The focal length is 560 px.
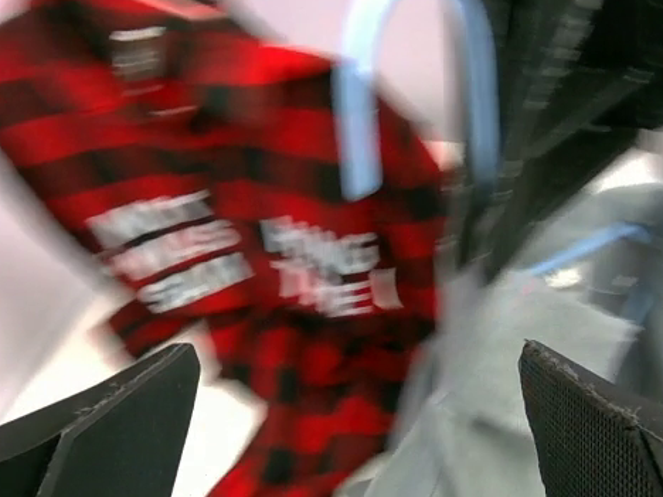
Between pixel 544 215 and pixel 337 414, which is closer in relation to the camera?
pixel 544 215

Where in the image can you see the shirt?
(526, 483)

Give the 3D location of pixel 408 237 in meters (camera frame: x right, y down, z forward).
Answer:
(0.068, -0.009, 0.487)

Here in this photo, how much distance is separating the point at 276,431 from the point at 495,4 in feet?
1.566

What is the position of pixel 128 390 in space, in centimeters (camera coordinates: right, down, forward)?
(-4.0, 2.8, 10.9)

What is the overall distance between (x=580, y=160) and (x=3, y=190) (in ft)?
2.281

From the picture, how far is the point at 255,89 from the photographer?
14.85 inches

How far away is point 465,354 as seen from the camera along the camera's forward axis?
7.12 inches

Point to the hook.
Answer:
(480,80)

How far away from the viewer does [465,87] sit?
0.177 meters

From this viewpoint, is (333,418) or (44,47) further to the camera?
(333,418)

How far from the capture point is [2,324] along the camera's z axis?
692 millimetres

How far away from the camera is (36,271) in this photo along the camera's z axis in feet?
2.397

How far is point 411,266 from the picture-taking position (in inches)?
19.96

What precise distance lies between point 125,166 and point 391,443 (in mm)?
365

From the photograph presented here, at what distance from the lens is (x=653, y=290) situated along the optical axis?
27.4cm

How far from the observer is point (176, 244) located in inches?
23.55

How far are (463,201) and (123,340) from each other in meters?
0.630

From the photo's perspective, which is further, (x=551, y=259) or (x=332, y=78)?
(x=332, y=78)
